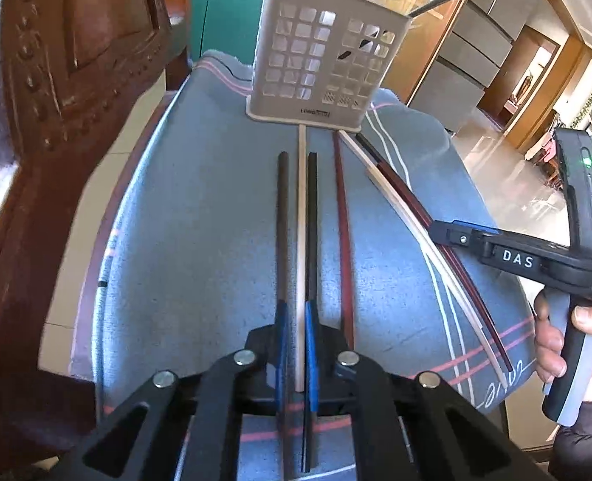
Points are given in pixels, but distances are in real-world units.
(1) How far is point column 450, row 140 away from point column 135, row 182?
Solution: about 38.3 centimetres
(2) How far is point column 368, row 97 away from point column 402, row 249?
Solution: about 16.8 centimetres
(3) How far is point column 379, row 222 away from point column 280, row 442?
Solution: about 17.2 centimetres
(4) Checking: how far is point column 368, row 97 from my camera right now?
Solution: about 24.2 centimetres
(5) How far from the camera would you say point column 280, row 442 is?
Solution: about 10.2 centimetres
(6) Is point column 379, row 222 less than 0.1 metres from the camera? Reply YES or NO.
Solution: NO
